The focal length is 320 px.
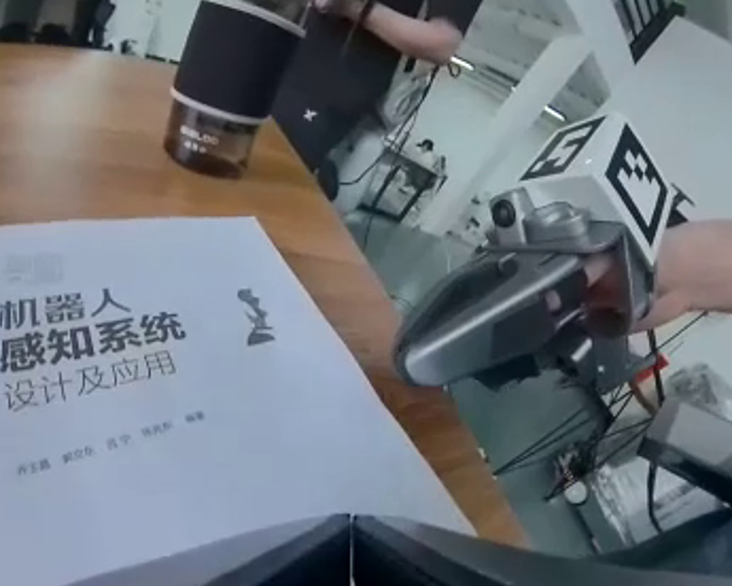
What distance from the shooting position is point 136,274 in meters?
0.141

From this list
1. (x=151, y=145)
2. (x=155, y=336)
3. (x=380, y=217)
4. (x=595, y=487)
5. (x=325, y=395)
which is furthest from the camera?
(x=380, y=217)

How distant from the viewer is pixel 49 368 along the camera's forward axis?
86mm

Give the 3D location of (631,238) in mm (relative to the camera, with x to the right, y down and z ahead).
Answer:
(136, -33, 143)

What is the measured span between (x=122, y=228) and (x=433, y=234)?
11.113 feet

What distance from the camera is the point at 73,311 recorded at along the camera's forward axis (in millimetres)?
108

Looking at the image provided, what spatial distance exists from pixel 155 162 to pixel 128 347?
0.219 meters

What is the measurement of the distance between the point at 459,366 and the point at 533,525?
5.273 feet

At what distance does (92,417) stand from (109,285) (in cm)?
6.9

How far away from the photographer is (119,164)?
22.6 centimetres

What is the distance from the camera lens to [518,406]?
5.913ft

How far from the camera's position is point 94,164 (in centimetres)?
20.9

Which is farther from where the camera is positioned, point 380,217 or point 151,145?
point 380,217

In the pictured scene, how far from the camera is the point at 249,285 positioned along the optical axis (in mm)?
179

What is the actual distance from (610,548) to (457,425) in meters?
2.019

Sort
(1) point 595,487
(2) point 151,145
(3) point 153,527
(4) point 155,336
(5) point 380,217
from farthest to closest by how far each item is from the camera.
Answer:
(5) point 380,217
(1) point 595,487
(2) point 151,145
(4) point 155,336
(3) point 153,527

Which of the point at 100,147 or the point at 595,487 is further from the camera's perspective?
the point at 595,487

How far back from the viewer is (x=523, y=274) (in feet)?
0.531

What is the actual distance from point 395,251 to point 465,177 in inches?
45.93

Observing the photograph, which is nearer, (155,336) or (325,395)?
(155,336)

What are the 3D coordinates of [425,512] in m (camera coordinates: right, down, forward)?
(0.029, 0.099, 0.124)

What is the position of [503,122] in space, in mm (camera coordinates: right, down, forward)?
(1241, -1582, 2736)

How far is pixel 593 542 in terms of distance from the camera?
1225 millimetres
